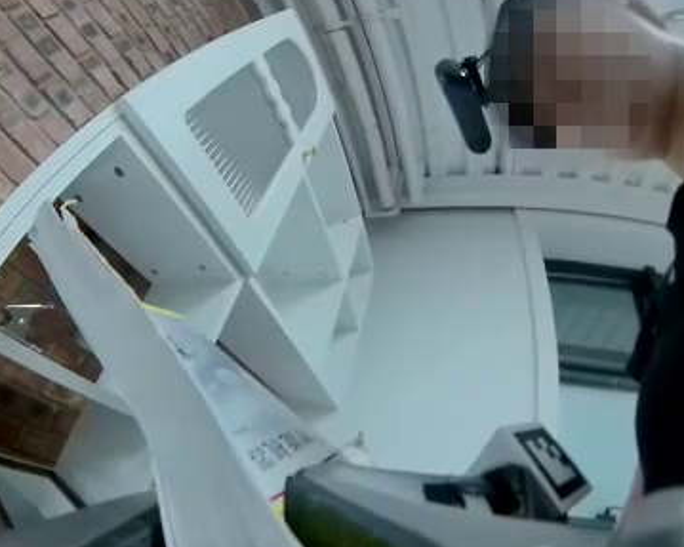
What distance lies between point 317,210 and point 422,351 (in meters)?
0.846

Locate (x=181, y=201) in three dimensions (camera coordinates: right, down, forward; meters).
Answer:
(-0.190, -0.099, 0.321)

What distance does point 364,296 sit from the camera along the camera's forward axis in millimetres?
1224

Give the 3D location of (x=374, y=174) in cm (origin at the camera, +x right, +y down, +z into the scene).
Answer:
(19.1, -54.7, 167.1)

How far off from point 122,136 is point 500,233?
6.250 ft

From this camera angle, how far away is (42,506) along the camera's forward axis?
0.138 metres

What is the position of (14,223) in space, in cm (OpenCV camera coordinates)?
(-25.0, -6.0, 13.7)

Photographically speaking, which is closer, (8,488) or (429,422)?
(8,488)

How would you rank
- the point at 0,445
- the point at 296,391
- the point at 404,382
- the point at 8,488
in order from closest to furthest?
the point at 8,488, the point at 0,445, the point at 296,391, the point at 404,382

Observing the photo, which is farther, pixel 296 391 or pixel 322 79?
pixel 296 391

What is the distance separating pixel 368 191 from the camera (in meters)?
1.831

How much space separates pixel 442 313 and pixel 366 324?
14.42 inches

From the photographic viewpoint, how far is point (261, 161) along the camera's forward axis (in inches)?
19.84

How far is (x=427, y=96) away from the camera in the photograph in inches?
65.85

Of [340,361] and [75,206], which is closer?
[75,206]

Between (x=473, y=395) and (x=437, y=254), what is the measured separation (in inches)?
31.49

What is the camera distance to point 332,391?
840 millimetres

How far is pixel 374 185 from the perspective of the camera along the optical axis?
1.815 meters

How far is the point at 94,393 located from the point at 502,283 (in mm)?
1694

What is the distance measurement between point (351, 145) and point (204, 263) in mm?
1380

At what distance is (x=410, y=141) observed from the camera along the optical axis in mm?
1505

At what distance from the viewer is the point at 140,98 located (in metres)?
0.247

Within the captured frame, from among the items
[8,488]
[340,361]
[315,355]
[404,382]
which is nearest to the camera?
[8,488]
